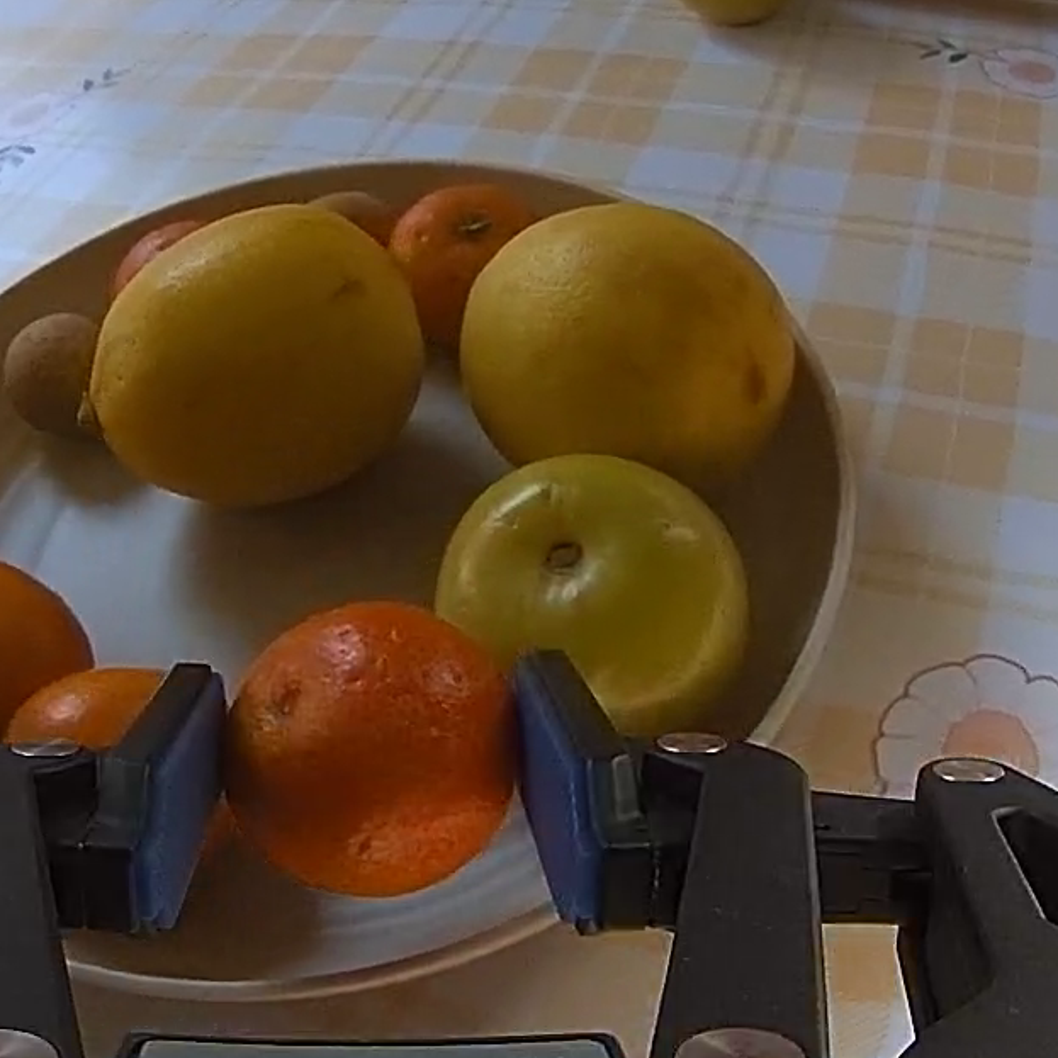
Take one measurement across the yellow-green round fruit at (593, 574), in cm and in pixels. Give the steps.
Actual size: about 4.6 cm
Opposite edges: (471, 506), (741, 657)
Size in pixels = sqrt((741 - 471)^2 + (657 - 506)^2) = 309 px
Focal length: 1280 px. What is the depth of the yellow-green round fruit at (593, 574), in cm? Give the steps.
Distance from the camera = focal length * actual size / size in pixels = 1280 * 4.6 / 309 = 19.1 cm
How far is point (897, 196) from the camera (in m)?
0.30
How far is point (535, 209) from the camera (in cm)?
28.0
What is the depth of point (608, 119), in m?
0.35
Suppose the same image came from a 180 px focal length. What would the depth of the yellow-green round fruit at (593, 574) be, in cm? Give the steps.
Distance from the camera = focal length * actual size / size in pixels = 180 * 4.6 / 309 = 2.7 cm
